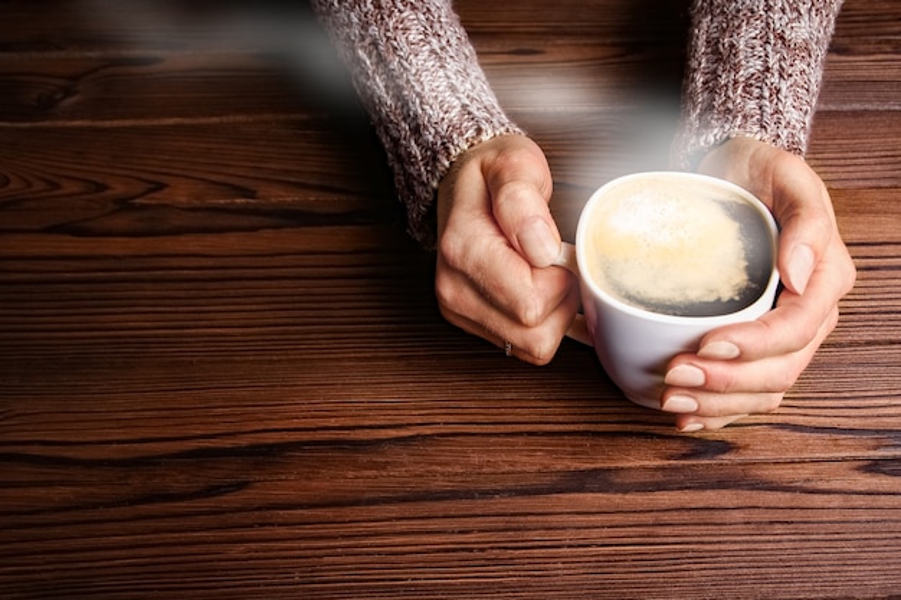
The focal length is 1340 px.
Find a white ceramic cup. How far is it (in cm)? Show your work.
Pixel: (652, 330)
Edges: (600, 361), (750, 194)
Size in the image = sqrt((750 - 600)^2 + (361 - 194)^2) = 224 px
Real size: about 9.4 cm
Depth = focal length * real size / size in the image = 1340 * 9.4 / 224 = 56.2 cm
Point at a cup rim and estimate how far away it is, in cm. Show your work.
Pixel: (680, 318)
Edges: (576, 230), (779, 275)
Size in the image = sqrt((779 - 576)^2 + (275 - 230)^2) = 208 px
Real size: about 8.4 cm
Depth = focal length * real size / size in the image = 1340 * 8.4 / 208 = 54.1 cm
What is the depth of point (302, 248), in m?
0.719
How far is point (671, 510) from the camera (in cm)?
60.5
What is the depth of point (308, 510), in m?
0.615
